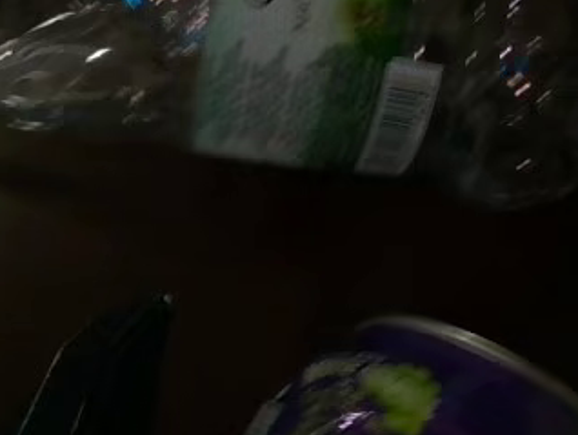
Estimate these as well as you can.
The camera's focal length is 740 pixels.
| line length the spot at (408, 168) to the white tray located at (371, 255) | No white tray visible |
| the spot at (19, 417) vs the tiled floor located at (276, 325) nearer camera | No tiled floor visible |
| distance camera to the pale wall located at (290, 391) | No pale wall in view |
| sensor-to-spot at (531, 4) distance | 16.8 cm |
